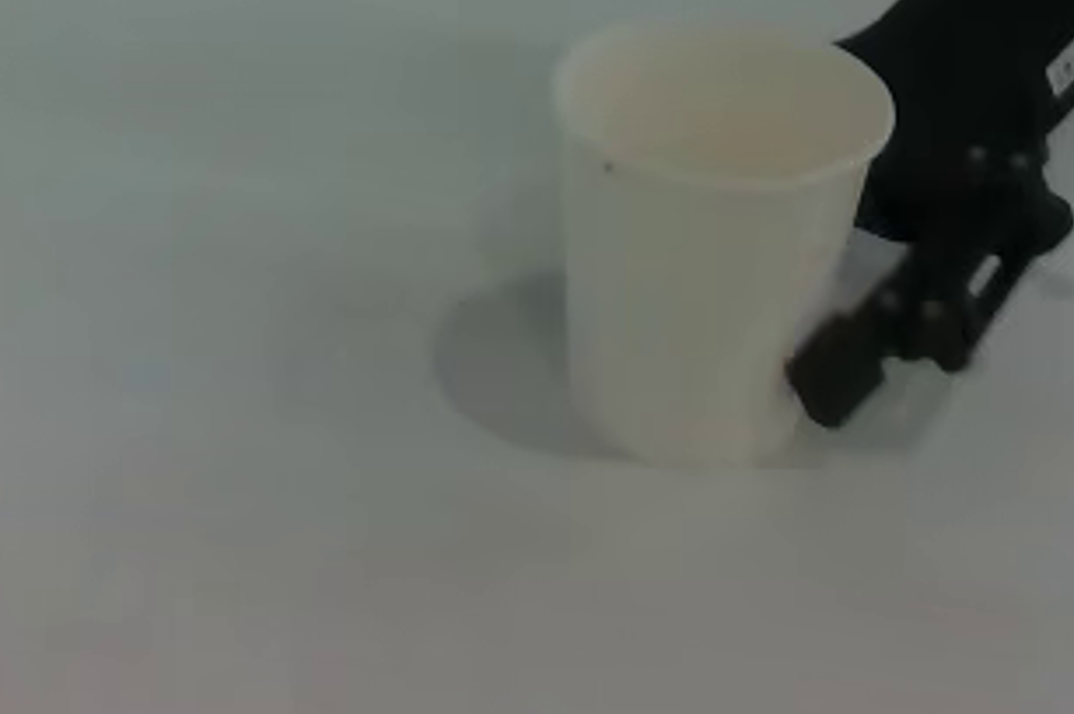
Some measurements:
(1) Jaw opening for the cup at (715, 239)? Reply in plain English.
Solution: For the cup at (715, 239), the width is 0.059 metres.
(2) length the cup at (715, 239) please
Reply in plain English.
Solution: Tip to tip, the cup at (715, 239) measures about 0.096 metres.
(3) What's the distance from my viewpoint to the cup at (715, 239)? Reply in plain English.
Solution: The cup at (715, 239) sits 0.430 metres from the camera.
